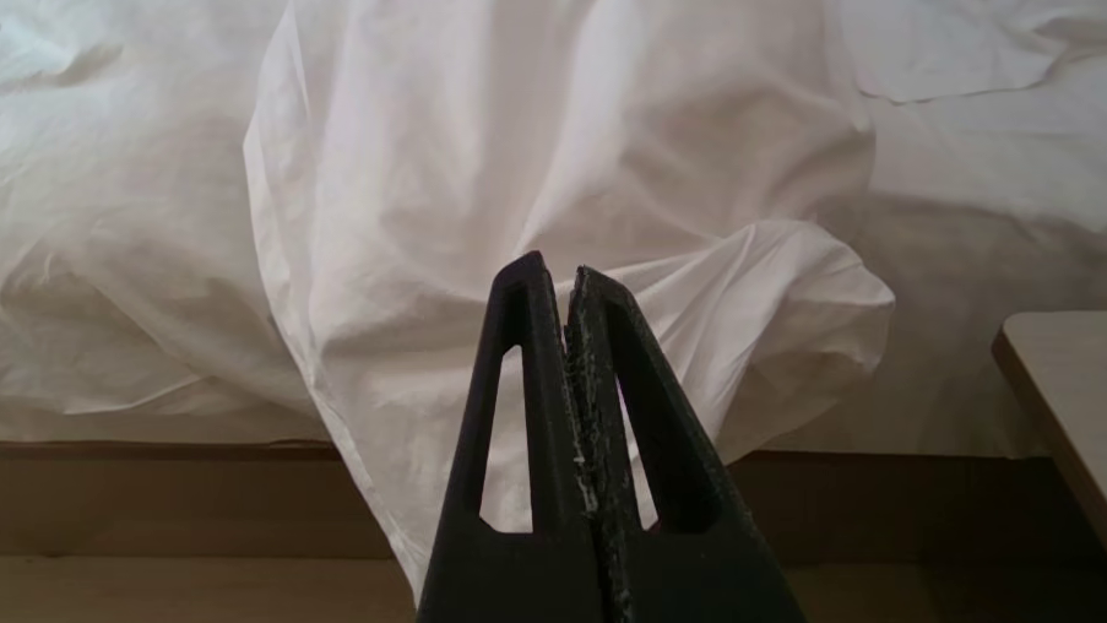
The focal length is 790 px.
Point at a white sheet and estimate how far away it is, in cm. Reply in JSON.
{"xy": [551, 82], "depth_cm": 36.8}
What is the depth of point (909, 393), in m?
0.561
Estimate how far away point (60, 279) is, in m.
0.476
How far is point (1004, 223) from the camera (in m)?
0.485
